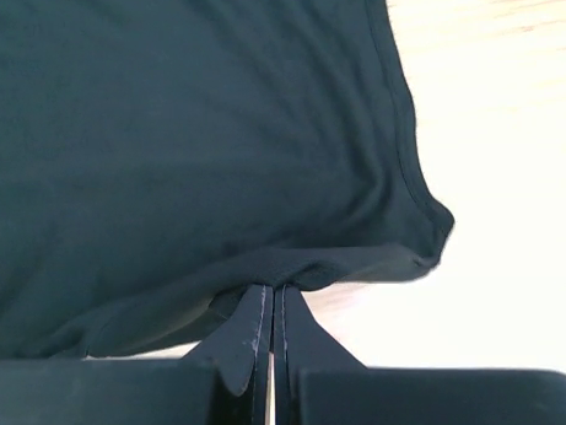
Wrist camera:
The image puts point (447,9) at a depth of 364 mm.
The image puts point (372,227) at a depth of 331 mm.
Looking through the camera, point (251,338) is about 95 mm away.
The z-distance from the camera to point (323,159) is 342 mm.
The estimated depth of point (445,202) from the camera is 339 mm.
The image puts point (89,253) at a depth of 333 mm.
